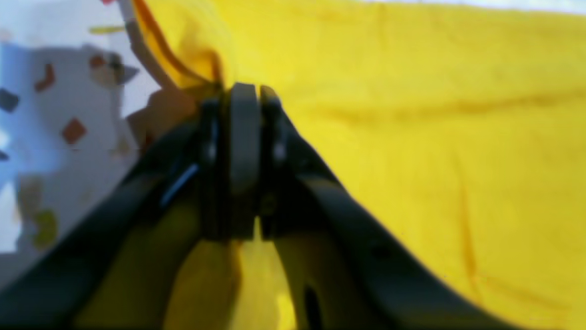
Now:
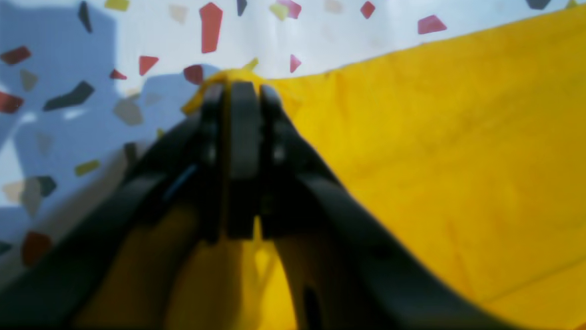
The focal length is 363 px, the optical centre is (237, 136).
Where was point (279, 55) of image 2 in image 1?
hidden
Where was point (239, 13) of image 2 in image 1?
hidden
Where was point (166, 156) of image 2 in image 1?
on the gripper
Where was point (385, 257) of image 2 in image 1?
on the gripper
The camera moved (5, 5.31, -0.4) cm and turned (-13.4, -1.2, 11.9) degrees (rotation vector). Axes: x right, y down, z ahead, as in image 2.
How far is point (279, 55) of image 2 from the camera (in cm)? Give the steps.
Same point in image 1: hidden, so can't triangulate
Depth by eye ≈ 15.3 cm
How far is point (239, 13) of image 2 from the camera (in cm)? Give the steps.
Same point in image 1: hidden, so can't triangulate
Depth by eye ≈ 15.1 cm
